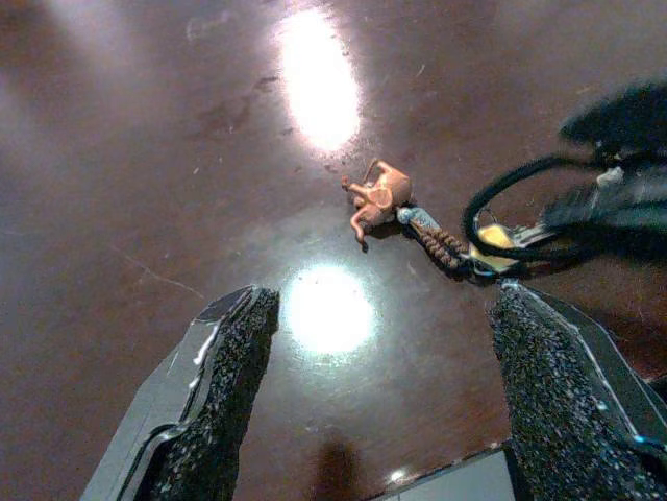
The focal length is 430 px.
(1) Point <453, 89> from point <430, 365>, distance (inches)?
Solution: 6.5 inches
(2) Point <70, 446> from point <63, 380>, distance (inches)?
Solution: 1.2 inches
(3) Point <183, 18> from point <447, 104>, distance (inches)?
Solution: 8.9 inches
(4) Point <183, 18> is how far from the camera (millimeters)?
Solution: 328 millimeters
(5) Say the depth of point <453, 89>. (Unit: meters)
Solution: 0.241 meters
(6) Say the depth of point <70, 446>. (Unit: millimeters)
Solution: 155 millimeters
